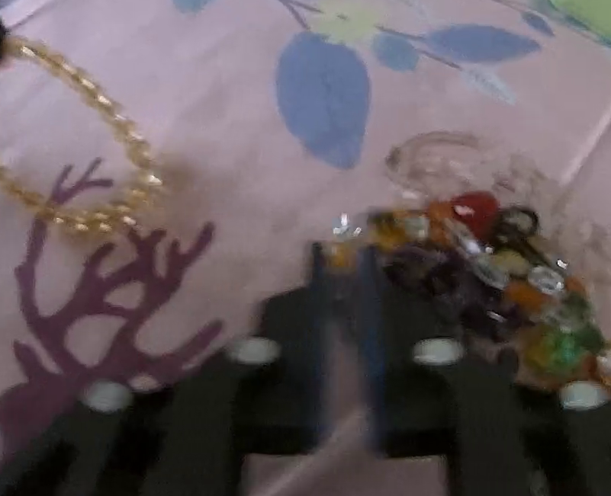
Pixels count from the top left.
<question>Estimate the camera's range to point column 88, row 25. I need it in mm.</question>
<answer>It's roughly 190 mm from the lens.</answer>
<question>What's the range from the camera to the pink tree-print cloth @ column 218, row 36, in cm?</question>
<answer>It's roughly 18.2 cm from the lens.</answer>
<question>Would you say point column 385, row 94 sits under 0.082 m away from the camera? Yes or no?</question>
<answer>no</answer>
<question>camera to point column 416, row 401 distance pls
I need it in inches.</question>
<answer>About 3.0 in from the camera.</answer>
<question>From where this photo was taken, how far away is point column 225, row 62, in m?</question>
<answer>Roughly 0.174 m.</answer>
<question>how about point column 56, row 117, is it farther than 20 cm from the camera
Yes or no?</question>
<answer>no</answer>
